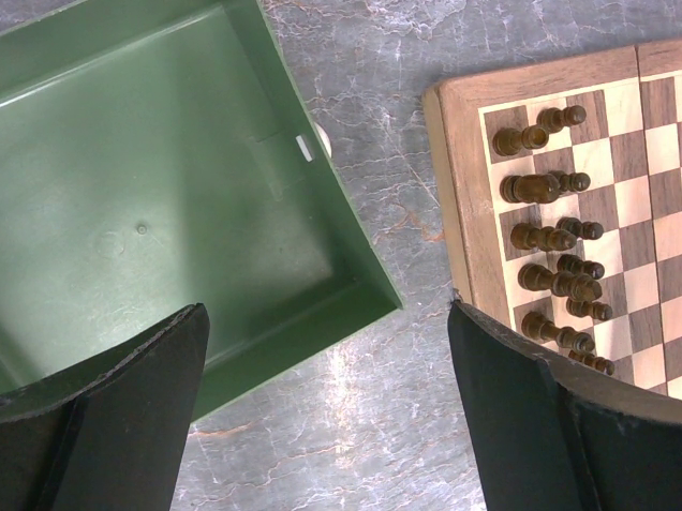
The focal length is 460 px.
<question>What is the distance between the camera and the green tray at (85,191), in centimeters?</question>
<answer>About 24.1 centimeters from the camera.</answer>
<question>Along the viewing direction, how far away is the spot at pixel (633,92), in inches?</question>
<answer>It's 11.9 inches away.</answer>
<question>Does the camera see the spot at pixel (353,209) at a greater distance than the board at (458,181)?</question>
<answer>no</answer>
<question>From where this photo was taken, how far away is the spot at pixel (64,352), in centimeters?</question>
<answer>Roughly 24.7 centimeters from the viewpoint.</answer>
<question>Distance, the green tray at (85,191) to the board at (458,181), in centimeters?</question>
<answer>It comes to 20.8 centimeters.</answer>
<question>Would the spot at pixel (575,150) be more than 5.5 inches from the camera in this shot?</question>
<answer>yes</answer>
